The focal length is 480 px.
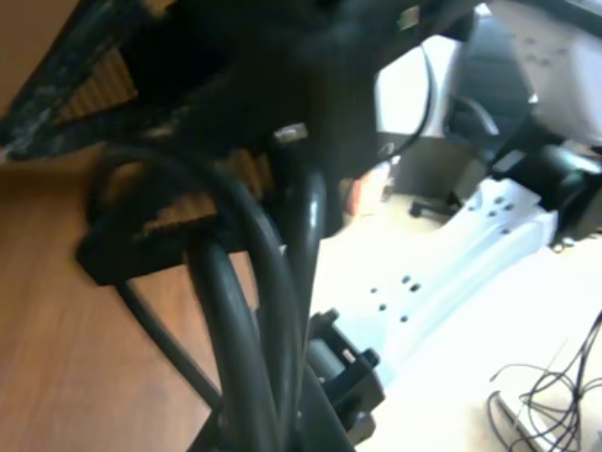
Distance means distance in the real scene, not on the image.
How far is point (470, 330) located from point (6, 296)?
73.37 inches

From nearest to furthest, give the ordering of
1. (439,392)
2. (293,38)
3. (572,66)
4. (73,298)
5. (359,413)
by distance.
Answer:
(293,38)
(572,66)
(359,413)
(73,298)
(439,392)

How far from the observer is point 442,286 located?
0.374 meters

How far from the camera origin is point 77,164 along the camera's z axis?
0.812 metres

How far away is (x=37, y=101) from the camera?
0.529ft

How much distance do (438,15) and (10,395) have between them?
0.490 metres

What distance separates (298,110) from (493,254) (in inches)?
12.09

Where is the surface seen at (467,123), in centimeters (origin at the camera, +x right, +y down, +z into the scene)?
(86.0, -53.4, 247.4)

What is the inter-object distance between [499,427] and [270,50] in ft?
5.941

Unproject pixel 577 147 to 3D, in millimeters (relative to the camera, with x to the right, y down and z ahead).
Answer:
(225, -63, 389)

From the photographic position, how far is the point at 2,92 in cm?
72.1

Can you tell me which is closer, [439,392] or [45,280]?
[45,280]

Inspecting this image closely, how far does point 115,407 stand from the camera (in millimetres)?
462

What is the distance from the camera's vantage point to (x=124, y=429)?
0.445 m

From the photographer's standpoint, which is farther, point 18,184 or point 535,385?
point 535,385

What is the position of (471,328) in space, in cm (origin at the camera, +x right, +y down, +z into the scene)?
(72.5, 43.7, 204.5)

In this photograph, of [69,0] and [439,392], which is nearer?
[69,0]

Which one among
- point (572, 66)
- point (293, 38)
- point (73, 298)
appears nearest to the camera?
point (293, 38)

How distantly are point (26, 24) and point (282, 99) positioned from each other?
738 millimetres

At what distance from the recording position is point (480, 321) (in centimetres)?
209.0

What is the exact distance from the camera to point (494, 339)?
6.606 ft

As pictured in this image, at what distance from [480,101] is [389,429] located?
5.561ft

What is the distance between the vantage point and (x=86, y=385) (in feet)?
1.555
